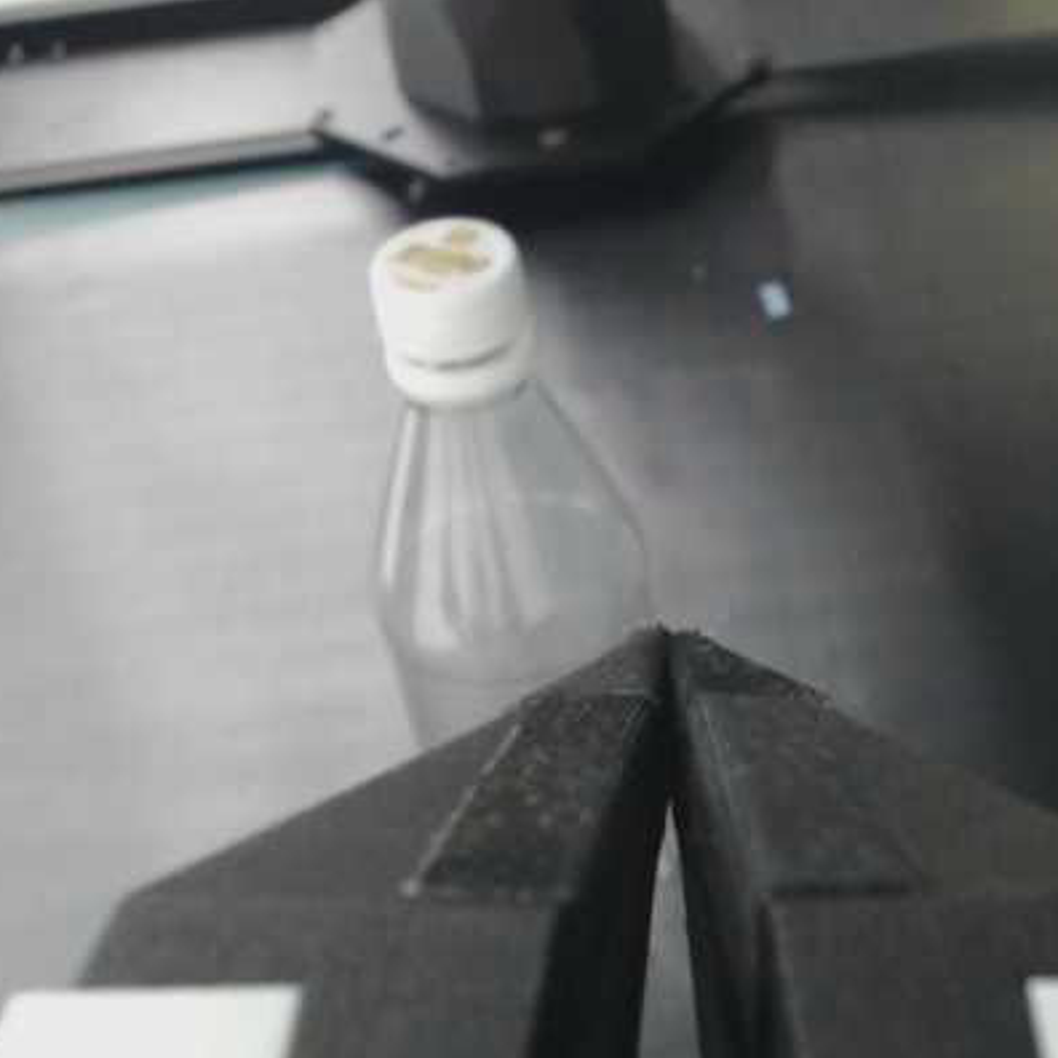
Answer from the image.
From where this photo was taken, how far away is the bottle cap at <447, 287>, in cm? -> 35.1
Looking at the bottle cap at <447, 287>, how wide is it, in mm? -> 31
